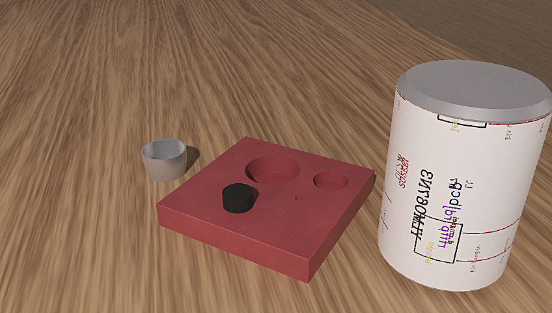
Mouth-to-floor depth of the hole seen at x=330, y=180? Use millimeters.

about 9 millimetres

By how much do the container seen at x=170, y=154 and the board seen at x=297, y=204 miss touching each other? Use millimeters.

about 23 millimetres

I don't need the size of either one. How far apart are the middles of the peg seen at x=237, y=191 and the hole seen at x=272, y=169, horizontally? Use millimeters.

about 47 millimetres

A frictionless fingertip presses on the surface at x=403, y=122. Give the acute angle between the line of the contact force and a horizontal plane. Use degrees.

about 0°

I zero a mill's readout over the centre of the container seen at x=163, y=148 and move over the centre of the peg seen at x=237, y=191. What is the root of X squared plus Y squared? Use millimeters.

about 91 millimetres

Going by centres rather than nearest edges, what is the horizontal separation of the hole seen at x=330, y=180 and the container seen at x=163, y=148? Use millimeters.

about 130 millimetres

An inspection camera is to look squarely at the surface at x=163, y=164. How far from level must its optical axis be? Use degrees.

about 2°

